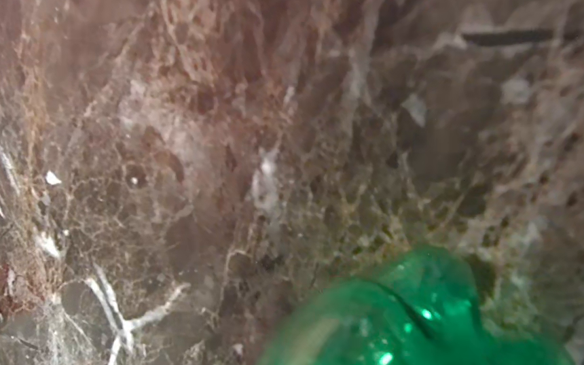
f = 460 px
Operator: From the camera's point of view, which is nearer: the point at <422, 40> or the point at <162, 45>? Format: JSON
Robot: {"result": "point at <422, 40>"}
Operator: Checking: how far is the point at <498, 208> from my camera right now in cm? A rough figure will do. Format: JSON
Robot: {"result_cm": 9}
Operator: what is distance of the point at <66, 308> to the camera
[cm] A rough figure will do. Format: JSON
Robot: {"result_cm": 21}
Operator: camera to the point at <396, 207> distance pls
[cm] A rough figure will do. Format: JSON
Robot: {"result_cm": 11}
